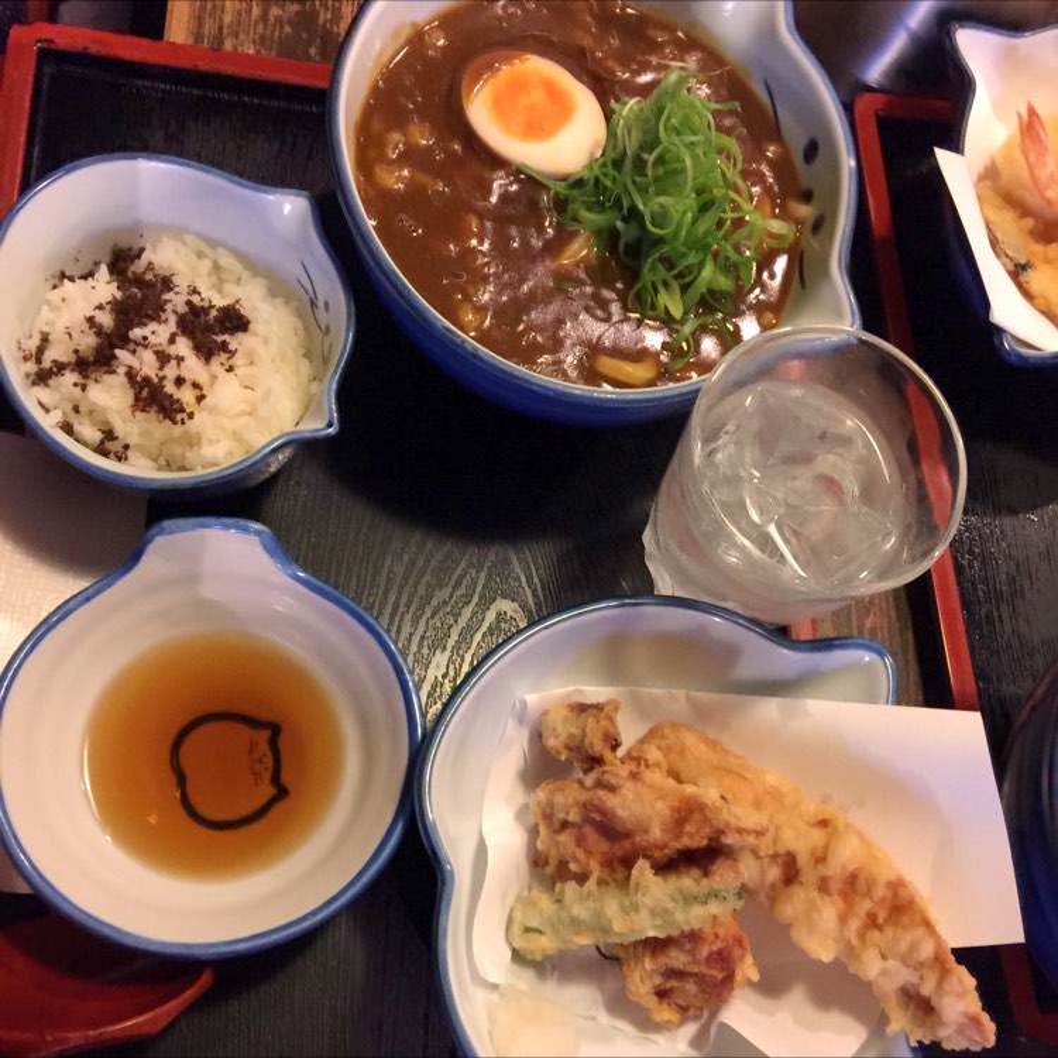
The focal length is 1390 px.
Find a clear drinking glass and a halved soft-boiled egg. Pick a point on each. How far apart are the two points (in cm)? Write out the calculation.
Clear drinking glass: at (807, 478), depth: about 41.7 cm
Halved soft-boiled egg: at (533, 112), depth: about 43.9 cm
Gap across the image: about 14.2 cm
Depth gap = 43.9 - 41.7 = 2.2 cm
Straight-line distance = sqrt(gap across the image^2 + depth gap^2) = sqrt(14.2^2 + 2.2^2) = 14.4 cm
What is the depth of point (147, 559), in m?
0.385
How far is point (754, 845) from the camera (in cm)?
35.6
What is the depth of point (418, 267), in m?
0.418
